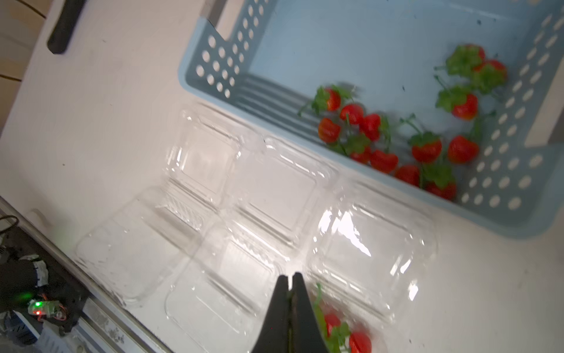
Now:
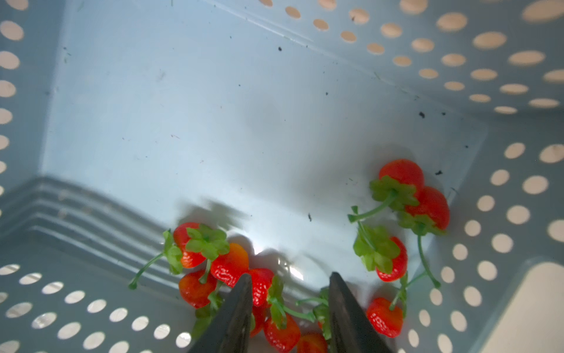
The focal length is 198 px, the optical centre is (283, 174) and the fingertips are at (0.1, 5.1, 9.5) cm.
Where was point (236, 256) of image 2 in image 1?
[357, 109]
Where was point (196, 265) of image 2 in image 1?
[333, 109]
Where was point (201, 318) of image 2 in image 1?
[331, 147]
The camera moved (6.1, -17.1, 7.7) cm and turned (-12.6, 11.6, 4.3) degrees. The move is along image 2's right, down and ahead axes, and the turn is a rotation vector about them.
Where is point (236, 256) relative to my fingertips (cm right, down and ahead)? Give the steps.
Match in image 1: (357, 109)
Lens distortion: small
Corrected for the turn = (357, 109) rotated by (12.6, -11.6, -4.3) degrees = (312, 57)
Disparity in y = 57 - 256 = -199 px
Pixels from centre = 57 - 174 = -117 px
Depth = (focal length * move down - pixels from centre * move ahead) / disparity = (198 * (-17.1) - (-117) * 7.7) / (-199) = (-3385.8 - (-900.9)) / (-199) = -2484.9 / (-199) = 12.5 cm
Right of the camera: about -3.0 cm
Down from the camera: about 4.8 cm
From the fingertips = (right, down, depth) - fingertips = (-3.0, 4.8, 12.5) - (0.1, 5.1, 9.5) = (-3.1, -0.3, 3.0) cm
Would the fingertips close on that exact spot? no
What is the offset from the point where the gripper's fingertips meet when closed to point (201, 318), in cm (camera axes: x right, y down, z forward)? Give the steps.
Match in image 1: (331, 147)
Lens distortion: small
Corrected for the turn = (331, 147) rotated by (12.6, -11.6, -4.3) degrees = (288, 100)
Disparity in y = 100 - 318 = -218 px
Pixels from centre = 100 - 174 = -74 px
Depth = (focal length * move down - pixels from centre * move ahead) / disparity = (198 * (-17.1) - (-74) * 7.7) / (-218) = (-3385.8 - (-569.8)) / (-218) = -2816 / (-218) = 12.9 cm
Right of the camera: about -5.4 cm
Down from the camera: about 8.7 cm
From the fingertips = (right, down, depth) - fingertips = (-5.4, 8.7, 12.9) - (0.1, 5.1, 9.5) = (-5.5, 3.6, 3.4) cm
Would the fingertips close on that exact spot? no
